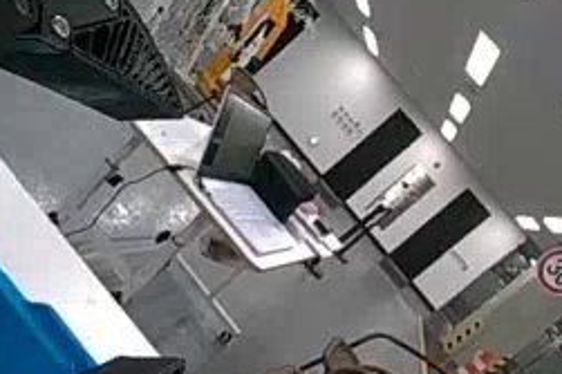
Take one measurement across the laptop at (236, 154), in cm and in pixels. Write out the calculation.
Physical span ≈ 38.6 cm
Opposite edges: (224, 95), (256, 251)
Span in the image = √((256 - 224)² + (251 - 95)²) = 159 px
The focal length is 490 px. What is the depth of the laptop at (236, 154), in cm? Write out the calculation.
Depth = focal length · physical span / span in the image = 490 · 38.6 / 159 = 119.0 cm
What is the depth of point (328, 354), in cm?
176.5
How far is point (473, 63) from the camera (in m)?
5.380
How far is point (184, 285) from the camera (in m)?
2.417
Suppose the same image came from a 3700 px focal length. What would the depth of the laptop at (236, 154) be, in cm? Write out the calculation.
Depth = focal length · physical span / span in the image = 3700 · 38.6 / 159 = 898.2 cm
